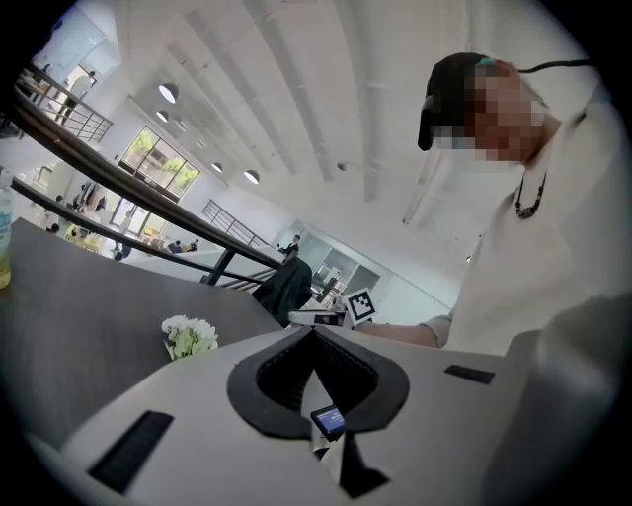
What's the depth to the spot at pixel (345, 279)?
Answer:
The depth is 4602 mm.
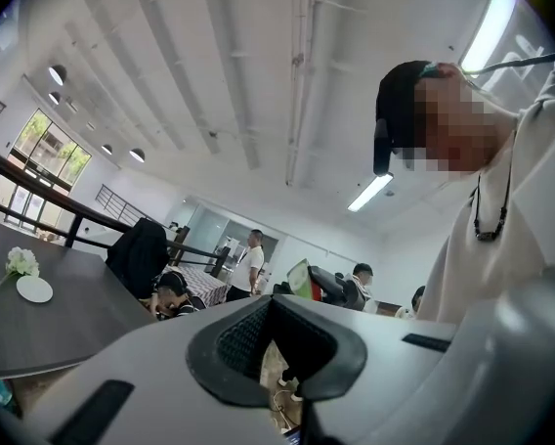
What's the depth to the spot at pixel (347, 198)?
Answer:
The depth is 3327 mm.
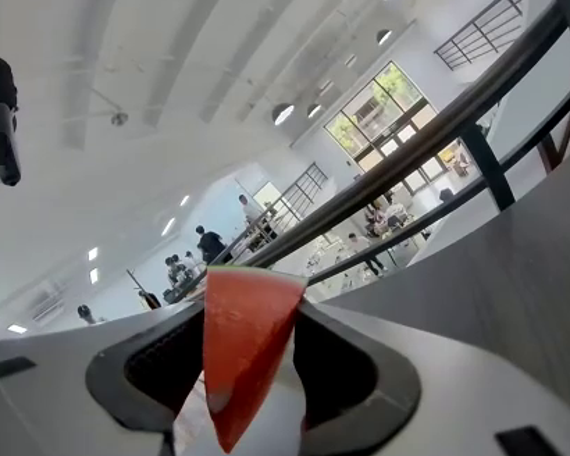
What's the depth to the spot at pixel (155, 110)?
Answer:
The depth is 2612 mm.
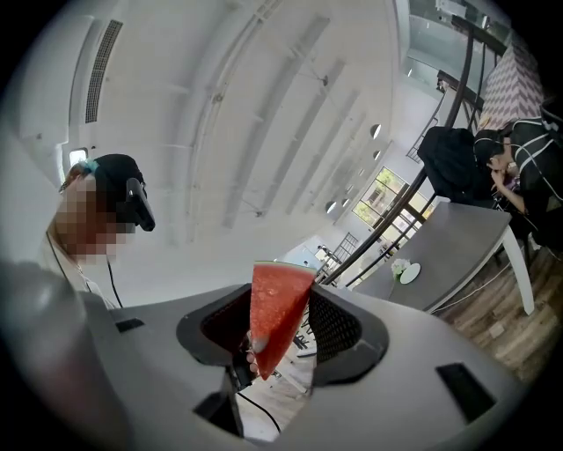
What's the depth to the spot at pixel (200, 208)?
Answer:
The depth is 2412 mm.
